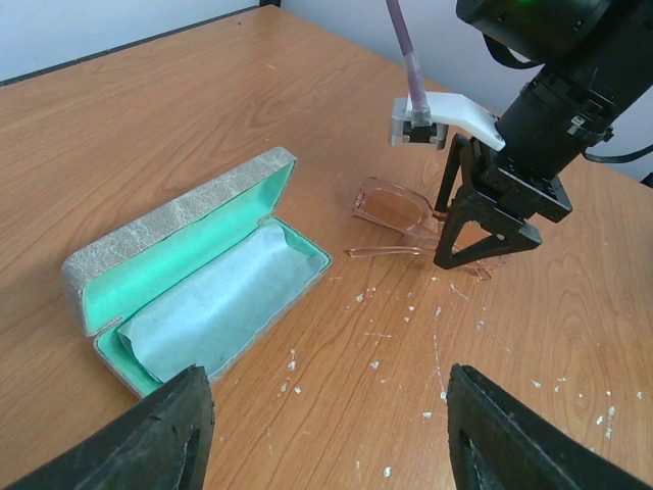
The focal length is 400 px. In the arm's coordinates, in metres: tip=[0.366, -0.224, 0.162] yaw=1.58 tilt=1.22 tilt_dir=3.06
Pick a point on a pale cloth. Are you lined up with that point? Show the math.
Pale cloth: pixel (219, 306)
Going straight down, the gripper lands: below the picture
Error right in the picture ≈ -0.039 m
Error up in the picture ≈ 0.115 m
Picture right, in the arm's axes = (cos(yaw), sin(yaw)) = (cos(1.58), sin(1.58)) = (-0.009, 1.000)
Picture up, in the arm's axes = (-sin(yaw), cos(yaw)) = (-1.000, -0.009)
Move = error right × picture right + error up × picture up = -0.039 × (-0.009, 1.000) + 0.115 × (-1.000, -0.009) = (-0.115, -0.040) m
New position = tip + move = (0.366, -0.224) + (-0.115, -0.040) = (0.251, -0.264) m
Distance to move = √((-0.115)² + (-0.040)²) = 0.122 m
Lined up (within 0.02 m)? 0.122 ≥ 0.02, so no
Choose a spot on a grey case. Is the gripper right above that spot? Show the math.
Grey case: pixel (183, 219)
Going straight down, the gripper lands: below the picture
Error right in the picture ≈ -0.063 m
Error up in the picture ≈ 0.118 m
Picture right, in the arm's axes = (cos(yaw), sin(yaw)) = (cos(1.58), sin(1.58)) = (-0.009, 1.000)
Picture up, in the arm's axes = (-sin(yaw), cos(yaw)) = (-1.000, -0.009)
Move = error right × picture right + error up × picture up = -0.063 × (-0.009, 1.000) + 0.118 × (-1.000, -0.009) = (-0.117, -0.064) m
New position = tip + move = (0.366, -0.224) + (-0.117, -0.064) = (0.249, -0.288) m
Distance to move = √((-0.117)² + (-0.064)²) = 0.133 m
Lined up (within 0.02 m)? 0.133 ≥ 0.02, so no
